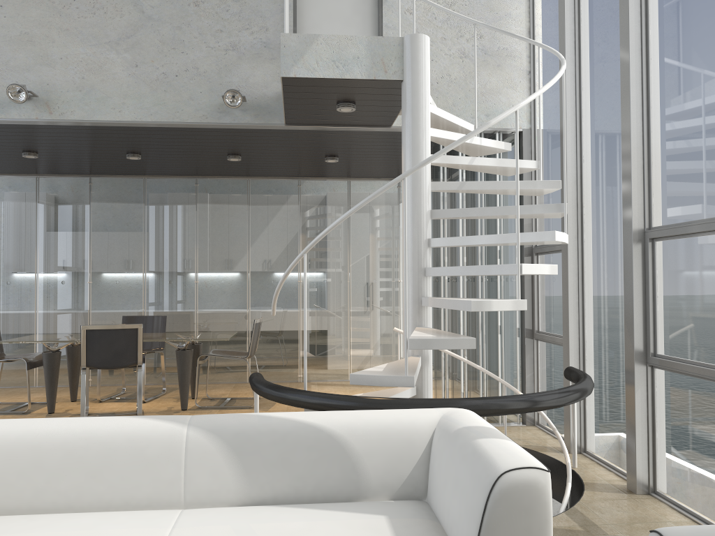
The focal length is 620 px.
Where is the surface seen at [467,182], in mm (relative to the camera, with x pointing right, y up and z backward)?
(763, 593, -4295)

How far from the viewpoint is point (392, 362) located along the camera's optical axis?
3.86 m

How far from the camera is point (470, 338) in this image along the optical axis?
3.31m

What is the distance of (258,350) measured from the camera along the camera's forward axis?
8.11m

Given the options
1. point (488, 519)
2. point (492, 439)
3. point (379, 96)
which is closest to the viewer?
point (488, 519)

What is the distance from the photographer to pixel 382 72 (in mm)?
4267

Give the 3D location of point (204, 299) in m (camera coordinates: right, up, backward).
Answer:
(-1.99, -0.41, -8.02)

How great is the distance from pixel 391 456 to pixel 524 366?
329 centimetres

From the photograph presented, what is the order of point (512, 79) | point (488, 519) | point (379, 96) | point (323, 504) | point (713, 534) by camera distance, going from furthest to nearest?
point (512, 79) > point (379, 96) > point (323, 504) > point (488, 519) > point (713, 534)

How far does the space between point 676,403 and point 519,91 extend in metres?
3.21

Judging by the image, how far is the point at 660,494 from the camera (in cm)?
370

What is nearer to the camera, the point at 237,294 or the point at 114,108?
the point at 114,108

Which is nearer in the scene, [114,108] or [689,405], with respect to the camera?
[689,405]

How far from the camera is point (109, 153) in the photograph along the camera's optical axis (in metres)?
6.63

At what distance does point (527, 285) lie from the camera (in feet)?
18.4

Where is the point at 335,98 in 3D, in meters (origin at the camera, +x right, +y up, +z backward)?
(-0.17, 1.28, -4.69)

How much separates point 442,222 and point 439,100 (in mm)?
1102

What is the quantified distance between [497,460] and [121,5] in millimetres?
5032

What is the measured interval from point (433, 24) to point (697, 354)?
3667mm

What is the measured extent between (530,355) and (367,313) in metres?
3.01

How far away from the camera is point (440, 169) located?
5.62 metres

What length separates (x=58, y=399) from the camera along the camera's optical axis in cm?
700

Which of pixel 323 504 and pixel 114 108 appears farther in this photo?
pixel 114 108
